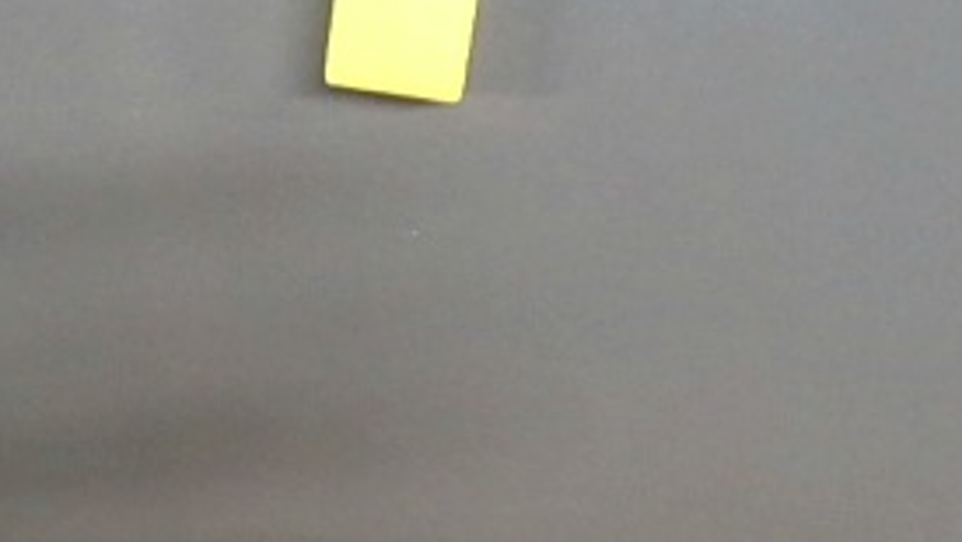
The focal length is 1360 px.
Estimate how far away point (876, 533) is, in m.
0.57
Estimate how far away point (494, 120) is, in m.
0.53
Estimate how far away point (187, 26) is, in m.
0.52
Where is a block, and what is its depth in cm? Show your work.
Location: (407, 22)
Edge pixels: (331, 15), (473, 34)
Span in the image = √((473 - 331)² + (34 - 15)²) = 143 px
Real span ≈ 5.2 cm
Distance from the camera = focal length × real span / span in the image = 1360 × 5.2 / 143 = 49.5 cm
